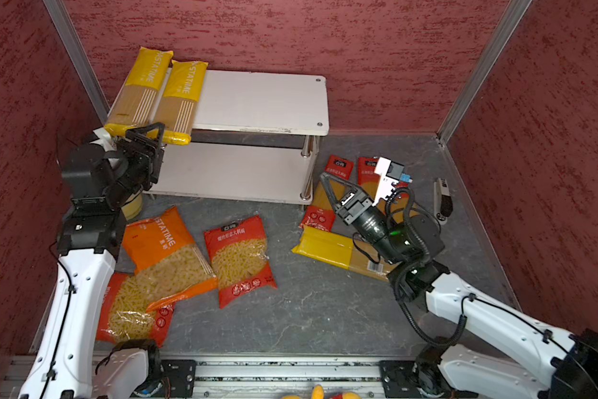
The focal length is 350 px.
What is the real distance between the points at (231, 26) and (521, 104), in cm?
79.8
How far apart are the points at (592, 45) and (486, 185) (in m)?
0.45
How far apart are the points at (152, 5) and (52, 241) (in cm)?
67.7
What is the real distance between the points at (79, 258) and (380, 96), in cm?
99.4
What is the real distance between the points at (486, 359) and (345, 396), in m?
0.27
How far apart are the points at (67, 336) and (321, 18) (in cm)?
88.2
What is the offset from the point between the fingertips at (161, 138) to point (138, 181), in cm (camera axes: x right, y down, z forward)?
-1.4, 8.4, -9.4
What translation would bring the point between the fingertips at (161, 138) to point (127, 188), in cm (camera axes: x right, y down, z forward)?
-2.4, 9.5, -11.8
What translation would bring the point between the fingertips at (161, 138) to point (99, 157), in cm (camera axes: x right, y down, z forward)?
-3.5, 4.3, -19.5
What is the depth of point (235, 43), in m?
0.99
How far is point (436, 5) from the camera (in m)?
0.91
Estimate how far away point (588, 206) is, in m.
0.72
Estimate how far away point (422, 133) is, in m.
1.25
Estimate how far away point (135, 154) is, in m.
0.61
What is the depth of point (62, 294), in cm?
44.5
